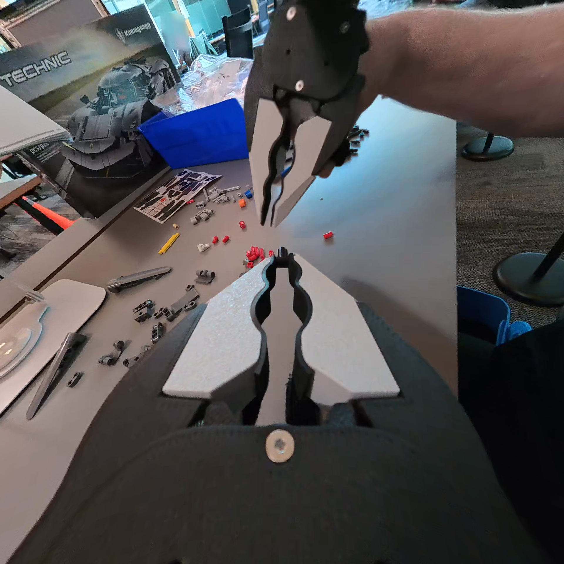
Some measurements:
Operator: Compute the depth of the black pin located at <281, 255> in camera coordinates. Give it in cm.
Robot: The depth is 14cm.
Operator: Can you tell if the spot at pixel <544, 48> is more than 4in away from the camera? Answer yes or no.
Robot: yes
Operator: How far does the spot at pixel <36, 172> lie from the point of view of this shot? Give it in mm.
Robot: Close to 478mm.
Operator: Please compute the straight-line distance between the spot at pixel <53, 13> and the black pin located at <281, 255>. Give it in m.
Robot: Estimated: 0.98m.
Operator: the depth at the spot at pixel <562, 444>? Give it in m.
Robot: Maybe 0.15m.
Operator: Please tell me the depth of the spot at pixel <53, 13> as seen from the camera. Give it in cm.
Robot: Close to 59cm.
